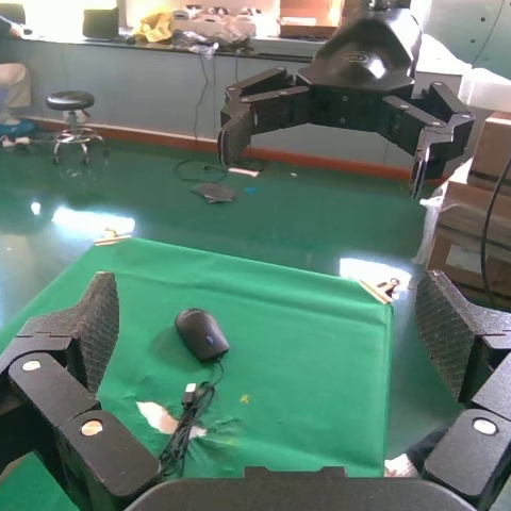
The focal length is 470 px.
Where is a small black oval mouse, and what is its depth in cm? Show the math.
Pixel: (200, 333)
Endpoints: (188, 309), (216, 360)
Size in the image = √((216 − 188)² + (360 − 309)²) = 58 px
Actual size ≈ 9.3 cm
Distance = focal length × actual size ÷ size in the image = 470 × 9.3 ÷ 58 = 75.4 cm
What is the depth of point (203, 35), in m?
3.19
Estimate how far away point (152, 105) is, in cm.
350.3
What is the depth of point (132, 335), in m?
0.73
